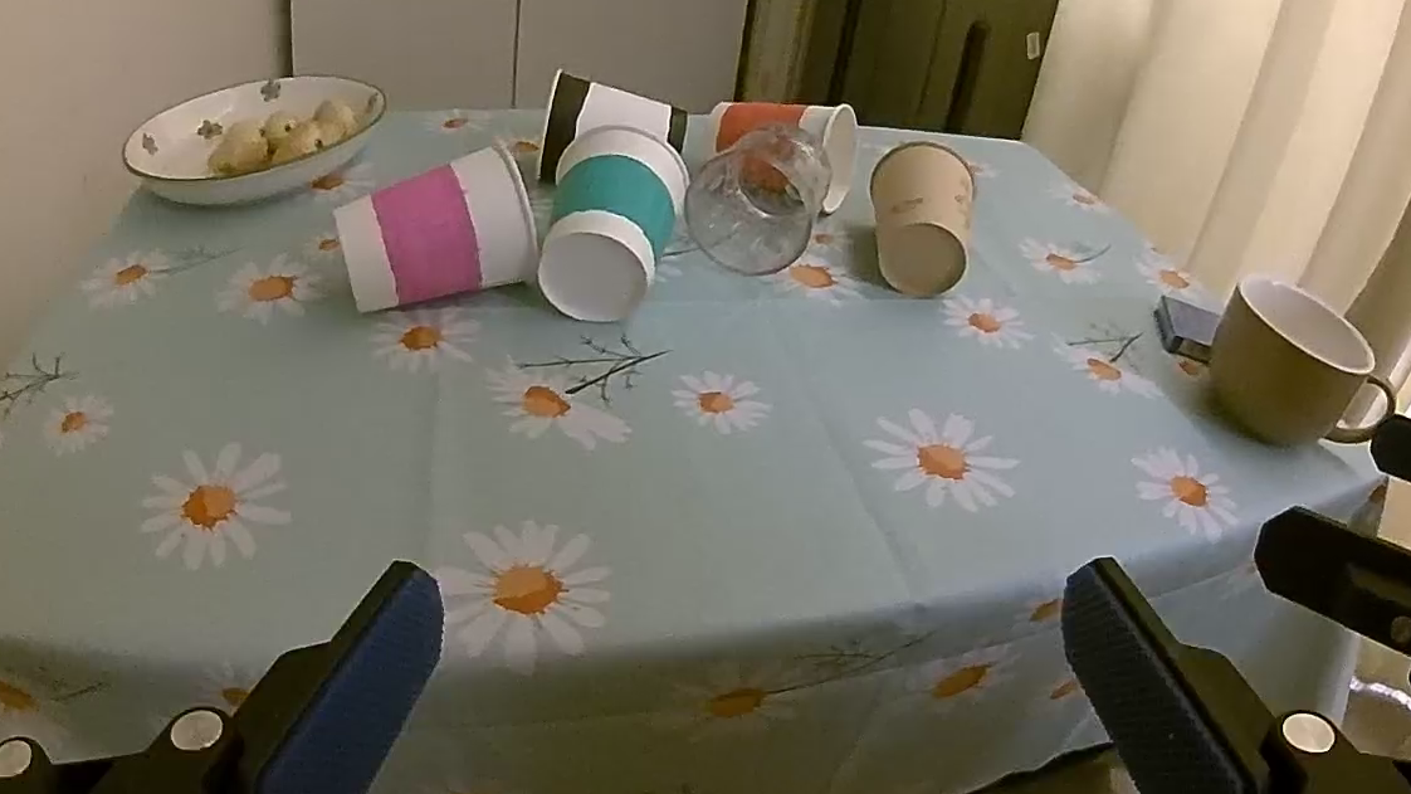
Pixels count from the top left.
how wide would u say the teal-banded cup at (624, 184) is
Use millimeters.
approximately 58 millimeters
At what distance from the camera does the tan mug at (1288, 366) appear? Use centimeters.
approximately 34.7 centimeters
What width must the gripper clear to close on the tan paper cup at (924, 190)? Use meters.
approximately 0.056 meters
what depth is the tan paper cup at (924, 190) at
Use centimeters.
approximately 44.4 centimeters
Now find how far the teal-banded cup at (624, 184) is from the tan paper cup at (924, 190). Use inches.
approximately 7.0 inches
